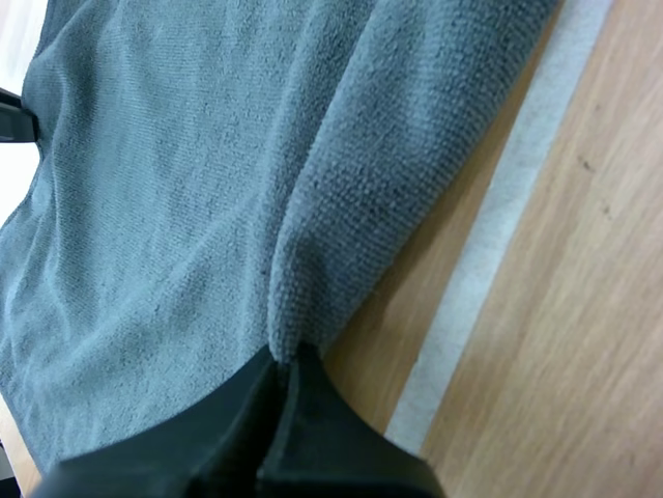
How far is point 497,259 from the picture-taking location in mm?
113

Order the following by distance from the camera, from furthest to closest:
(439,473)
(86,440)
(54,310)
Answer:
(54,310) > (86,440) > (439,473)

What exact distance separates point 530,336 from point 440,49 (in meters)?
0.081

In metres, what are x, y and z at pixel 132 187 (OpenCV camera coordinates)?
(-0.111, -0.036, 0.217)

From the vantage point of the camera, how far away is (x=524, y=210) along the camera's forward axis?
4.33 inches

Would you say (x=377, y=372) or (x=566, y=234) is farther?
(x=377, y=372)

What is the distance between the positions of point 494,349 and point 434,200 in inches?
1.77

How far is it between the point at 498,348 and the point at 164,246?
15.4 centimetres

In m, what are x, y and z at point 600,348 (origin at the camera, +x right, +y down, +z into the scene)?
(0.064, 0.023, 0.096)

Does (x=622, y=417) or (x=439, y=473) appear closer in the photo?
(x=622, y=417)

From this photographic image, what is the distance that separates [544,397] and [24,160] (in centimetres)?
45.9

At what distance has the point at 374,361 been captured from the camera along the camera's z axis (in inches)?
5.18

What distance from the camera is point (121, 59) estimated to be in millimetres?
230

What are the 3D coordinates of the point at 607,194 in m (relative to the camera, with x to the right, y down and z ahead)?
(0.067, -0.014, 0.099)

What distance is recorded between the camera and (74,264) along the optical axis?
243 mm

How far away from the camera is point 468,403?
0.112 metres

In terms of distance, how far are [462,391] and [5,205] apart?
467mm

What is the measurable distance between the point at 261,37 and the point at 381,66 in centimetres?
7.4

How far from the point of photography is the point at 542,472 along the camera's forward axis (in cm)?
10.0

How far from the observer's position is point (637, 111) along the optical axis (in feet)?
0.319

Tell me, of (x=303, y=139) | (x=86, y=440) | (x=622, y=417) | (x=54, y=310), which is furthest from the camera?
(x=54, y=310)

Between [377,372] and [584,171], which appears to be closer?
[584,171]

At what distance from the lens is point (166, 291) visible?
0.179 m
